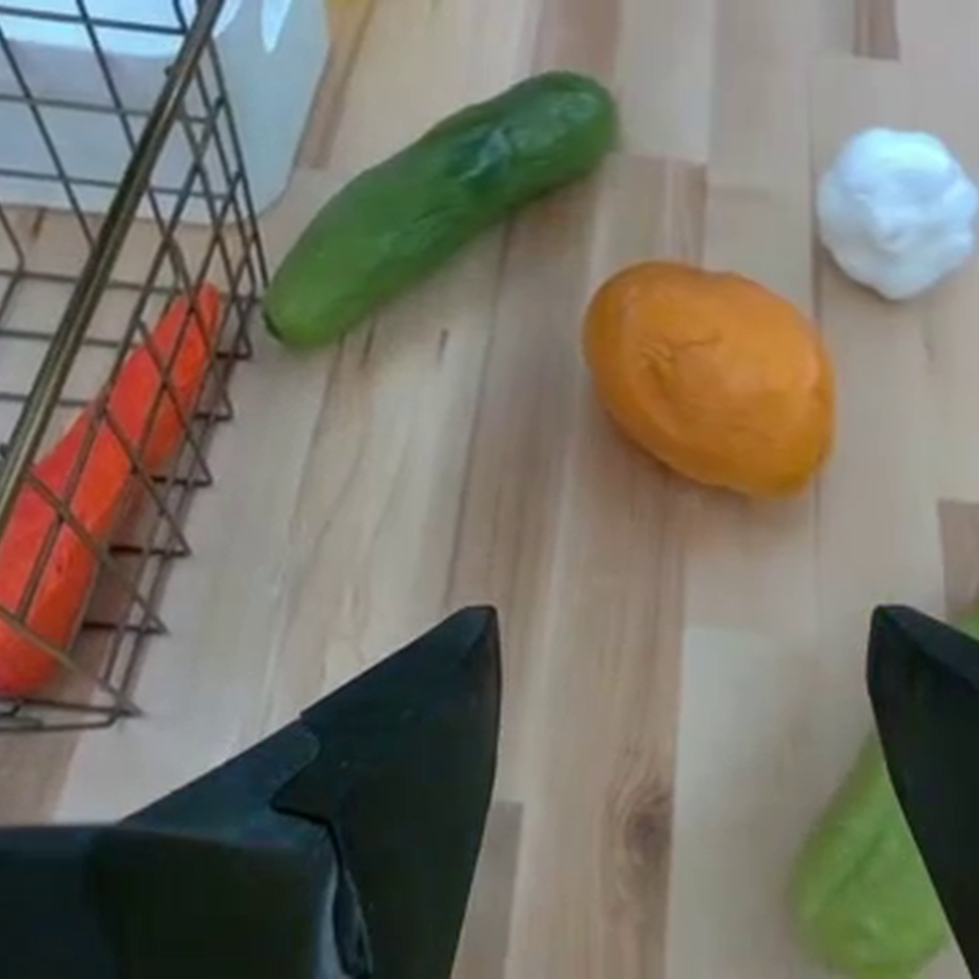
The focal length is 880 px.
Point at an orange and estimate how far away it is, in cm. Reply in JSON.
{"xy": [708, 363], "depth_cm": 25.7}
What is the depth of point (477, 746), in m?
0.09
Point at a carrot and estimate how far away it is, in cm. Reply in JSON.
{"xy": [1, 670], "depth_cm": 23.9}
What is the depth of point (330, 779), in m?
0.06
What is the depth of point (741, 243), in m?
0.35
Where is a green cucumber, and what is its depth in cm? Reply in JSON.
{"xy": [526, 140], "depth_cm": 32.4}
